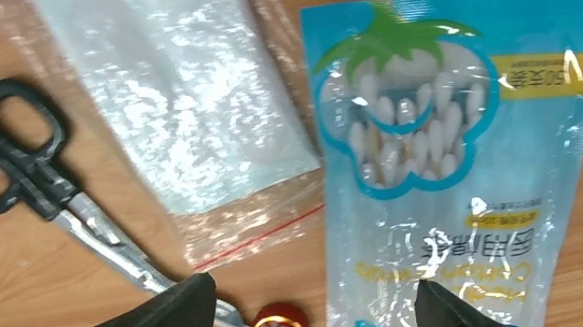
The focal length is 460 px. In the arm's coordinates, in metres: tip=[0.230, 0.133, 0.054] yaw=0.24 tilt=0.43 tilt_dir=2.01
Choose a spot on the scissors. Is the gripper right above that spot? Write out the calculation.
Scissors: at (42, 185)
Going straight down, the gripper lands at: (324, 242)
Gap right in the picture ≈ -0.115 m
Gap up in the picture ≈ 0.018 m
Picture right, in the arm's axes = (cos(yaw), sin(yaw)) = (cos(0.24), sin(0.24)) = (0.971, 0.238)
Picture up, in the arm's axes = (-sin(yaw), cos(yaw)) = (-0.238, 0.971)
Move = gap right × picture right + gap up × picture up = -0.115 × (0.971, 0.238) + 0.018 × (-0.238, 0.971) = (-0.116, -0.010) m
Goal = tip + move = (0.230, 0.133) + (-0.116, -0.010) = (0.114, 0.123) m
Distance to move = √((-0.116)² + (-0.010)²) = 0.116 m
Lined up (within 0.02 m)? 0.116 ≥ 0.02, so no
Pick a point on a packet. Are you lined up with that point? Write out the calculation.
Packet: at (458, 76)
Going straight down, the gripper lands at: (324, 242)
Gap right in the picture ≈ 0.044 m
Gap up in the picture ≈ 0.061 m
Picture right, in the arm's axes = (cos(yaw), sin(yaw)) = (cos(0.24), sin(0.24)) = (0.971, 0.238)
Picture up, in the arm's axes = (-sin(yaw), cos(yaw)) = (-0.238, 0.971)
Move = gap right × picture right + gap up × picture up = 0.044 × (0.971, 0.238) + 0.061 × (-0.238, 0.971) = (0.028, 0.070) m
Goal = tip + move = (0.230, 0.133) + (0.028, 0.070) = (0.258, 0.203) m
Distance to move = √(0.028² + 0.070²) = 0.075 m
Lined up (within 0.02 m)? 0.075 ≥ 0.02, so no
